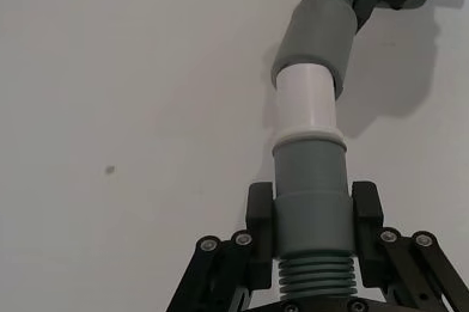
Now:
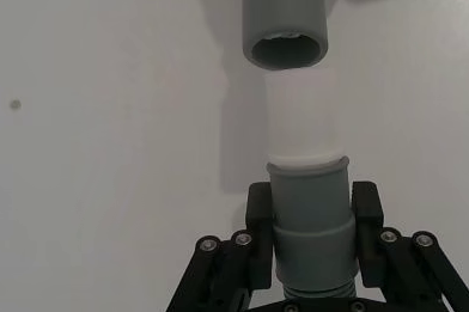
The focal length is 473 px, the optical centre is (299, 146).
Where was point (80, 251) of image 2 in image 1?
[136, 309]
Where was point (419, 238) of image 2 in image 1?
on the gripper
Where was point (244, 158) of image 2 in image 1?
hidden
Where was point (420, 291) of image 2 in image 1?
on the gripper
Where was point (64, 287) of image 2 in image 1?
out of view
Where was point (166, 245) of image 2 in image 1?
out of view
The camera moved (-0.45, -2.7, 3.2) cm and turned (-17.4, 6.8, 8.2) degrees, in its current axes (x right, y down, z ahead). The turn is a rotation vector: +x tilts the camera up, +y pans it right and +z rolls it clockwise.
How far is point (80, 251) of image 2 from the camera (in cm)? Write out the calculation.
In image 1: (136, 309)
Lens distortion: small
Without the rotation = (136, 309) rotated by (17.4, -6.8, -8.2) degrees = (98, 188)
Disparity in y = 188 - 251 = -63 px
Pixels from centre = 188 - 146 = 42 px
Depth = (focal length * move down - pixels from centre * move ahead) / disparity = (473 * (-2.7) - 42 * 3.2) / (-63) = (-1277.1 - 134.4) / (-63) = -1411.5 / (-63) = 22.4 cm
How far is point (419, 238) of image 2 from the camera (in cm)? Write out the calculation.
In image 1: it moves with the camera, so can't triangulate
Depth: about 15.2 cm
